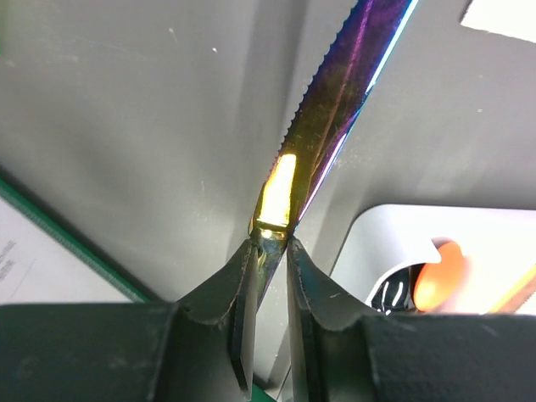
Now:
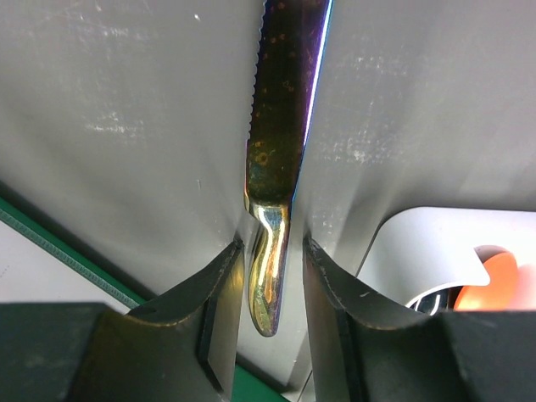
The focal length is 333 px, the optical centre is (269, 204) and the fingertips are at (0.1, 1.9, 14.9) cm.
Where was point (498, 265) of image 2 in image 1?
[448, 251]
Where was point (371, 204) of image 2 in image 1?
[347, 202]
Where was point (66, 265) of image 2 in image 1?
[80, 261]
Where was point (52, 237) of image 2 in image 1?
[66, 235]
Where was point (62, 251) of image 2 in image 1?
[76, 247]
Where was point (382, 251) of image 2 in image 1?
[356, 241]
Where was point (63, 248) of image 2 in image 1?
[77, 245]
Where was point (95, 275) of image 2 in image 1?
[103, 271]
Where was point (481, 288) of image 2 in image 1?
[436, 266]
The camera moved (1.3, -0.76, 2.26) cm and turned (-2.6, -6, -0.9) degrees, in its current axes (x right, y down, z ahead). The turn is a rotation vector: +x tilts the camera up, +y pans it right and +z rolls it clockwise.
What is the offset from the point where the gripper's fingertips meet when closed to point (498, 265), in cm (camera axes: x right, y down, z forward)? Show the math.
Same point in image 1: (448, 251)
Lens distortion: small
Without the rotation = (448, 251) rotated by (2.6, 6, 0.9) degrees = (494, 241)
Parallax in y = 241 - 265 = -24 px
Pixels from centre = 241 - 204 = 37 px
Depth = (focal length · move down - pixels from centre · move ahead) / parallax = (333 · (-0.76) - 37 · 2.26) / (-24) = (-253.08 - 83.62) / (-24) = -336.7 / (-24) = 14.0 cm
Right of the camera ≈ 9.8 cm
Down from the camera ≈ 2.6 cm
Offset = (right, down, depth) - fingertips = (9.8, 2.6, 14.0) - (0.1, 1.9, 14.9) = (9.7, 0.7, -0.9) cm
If I closed now, would that point be between the fingertips? no
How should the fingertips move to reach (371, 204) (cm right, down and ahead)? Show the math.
Same point in image 1: (347, 202)
Lens distortion: small
Without the rotation = (347, 202) rotated by (2.6, 6, 0.9) degrees = (385, 188)
Parallax in y = 188 - 204 = -16 px
Pixels from centre = 188 - 204 = -16 px
Depth = (focal length · move down - pixels from centre · move ahead) / parallax = (333 · (-0.76) - (-16) · 2.26) / (-16) = (-253.08 - (-36.16)) / (-16) = -216.92 / (-16) = 13.6 cm
Right of the camera = (x - centre x) · depth / focal length = (371 - 269) · 13.6 / 333 = 4.2 cm
Down from the camera = (y - centre y) · depth / focal length = (204 - 204) · 13.6 / 333 = 0.0 cm
Offset = (right, down, depth) - fingertips = (4.2, 0.0, 13.6) - (0.1, 1.9, 14.9) = (4.1, -1.9, -1.3) cm
If I closed now, would that point be between the fingertips? no
